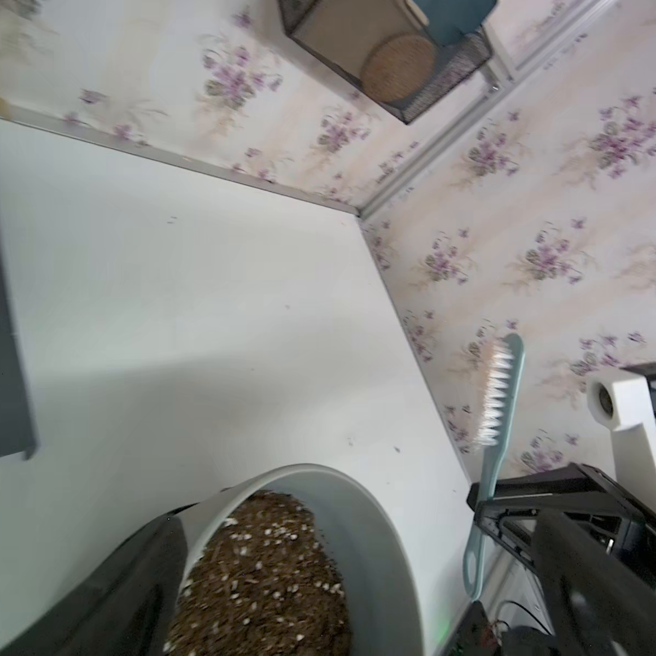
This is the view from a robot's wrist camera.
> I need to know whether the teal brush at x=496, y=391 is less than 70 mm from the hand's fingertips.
nope
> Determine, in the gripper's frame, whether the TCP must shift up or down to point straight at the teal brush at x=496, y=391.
down
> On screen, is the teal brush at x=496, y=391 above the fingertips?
yep
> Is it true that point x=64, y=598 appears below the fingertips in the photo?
yep
